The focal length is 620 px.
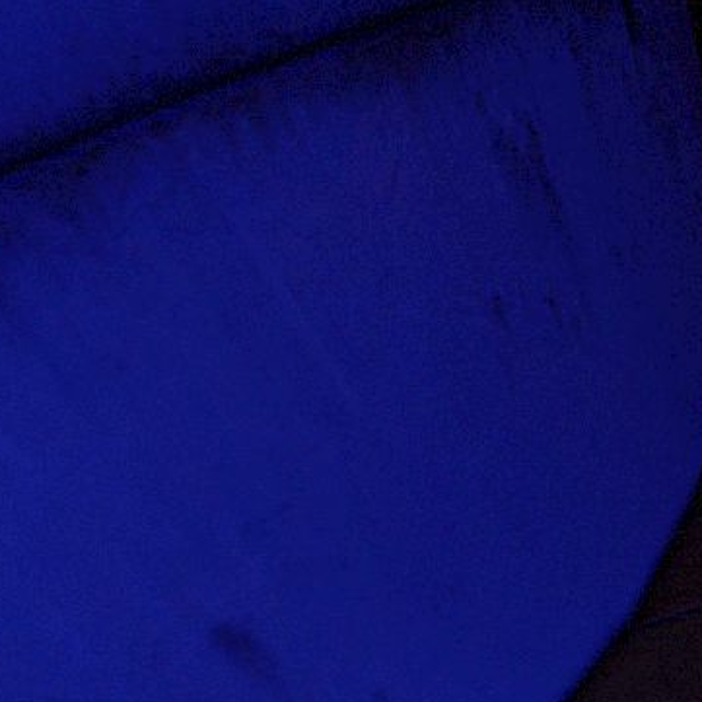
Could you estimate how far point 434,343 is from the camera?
1.16 meters

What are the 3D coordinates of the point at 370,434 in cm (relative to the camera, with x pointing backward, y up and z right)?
(-108, -15, 4)

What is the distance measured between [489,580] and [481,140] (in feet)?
2.95

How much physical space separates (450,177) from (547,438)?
585mm

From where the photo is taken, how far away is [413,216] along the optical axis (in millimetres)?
1144

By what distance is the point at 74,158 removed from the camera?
894mm

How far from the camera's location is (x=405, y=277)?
113 centimetres

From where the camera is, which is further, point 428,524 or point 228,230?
point 428,524

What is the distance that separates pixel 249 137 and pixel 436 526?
0.74 m

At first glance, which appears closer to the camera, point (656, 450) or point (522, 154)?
point (522, 154)

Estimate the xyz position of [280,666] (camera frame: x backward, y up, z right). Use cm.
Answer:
(-105, -56, -12)

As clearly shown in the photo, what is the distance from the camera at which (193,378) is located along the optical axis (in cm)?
96

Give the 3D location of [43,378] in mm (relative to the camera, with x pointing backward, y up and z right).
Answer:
(-892, -44, -414)

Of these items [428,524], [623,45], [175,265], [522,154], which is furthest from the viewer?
[623,45]

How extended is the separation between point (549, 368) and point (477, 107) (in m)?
0.53

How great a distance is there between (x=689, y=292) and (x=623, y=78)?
639mm

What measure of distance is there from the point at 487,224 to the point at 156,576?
87 cm

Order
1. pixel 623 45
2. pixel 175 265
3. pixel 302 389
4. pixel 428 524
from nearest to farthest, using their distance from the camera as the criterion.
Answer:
pixel 175 265
pixel 302 389
pixel 428 524
pixel 623 45

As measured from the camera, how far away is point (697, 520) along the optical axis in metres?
2.10

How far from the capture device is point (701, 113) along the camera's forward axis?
219cm

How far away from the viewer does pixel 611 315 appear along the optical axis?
143cm

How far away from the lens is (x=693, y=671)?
60.7 inches

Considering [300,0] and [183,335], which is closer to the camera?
[183,335]
